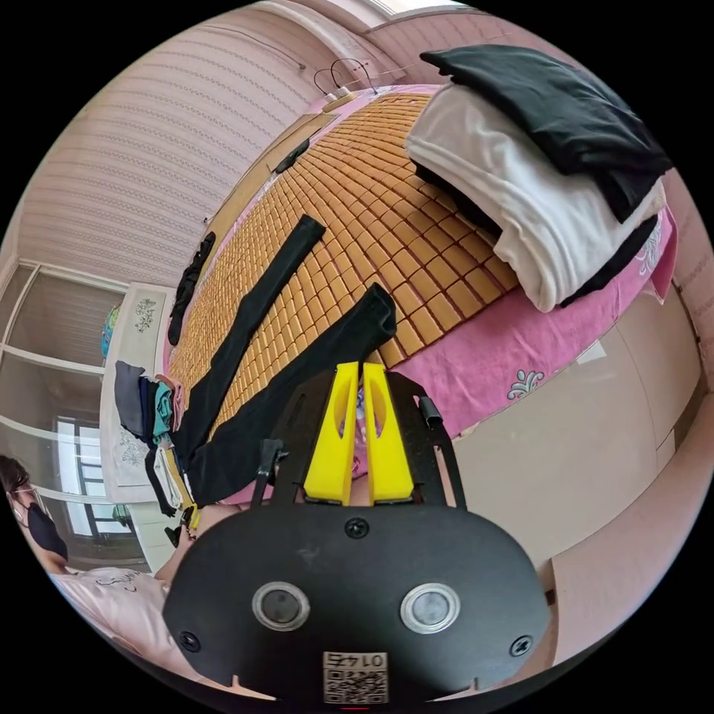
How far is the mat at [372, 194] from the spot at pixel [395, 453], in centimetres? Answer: 38.7 cm.
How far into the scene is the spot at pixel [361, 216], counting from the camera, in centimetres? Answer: 29.2 cm.
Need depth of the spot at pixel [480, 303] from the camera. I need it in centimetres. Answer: 18.4 cm.
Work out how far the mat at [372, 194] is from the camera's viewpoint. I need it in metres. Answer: 0.288 m.
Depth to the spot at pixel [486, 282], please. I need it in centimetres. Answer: 18.1 cm.
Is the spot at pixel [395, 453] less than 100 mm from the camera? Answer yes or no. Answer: Yes.
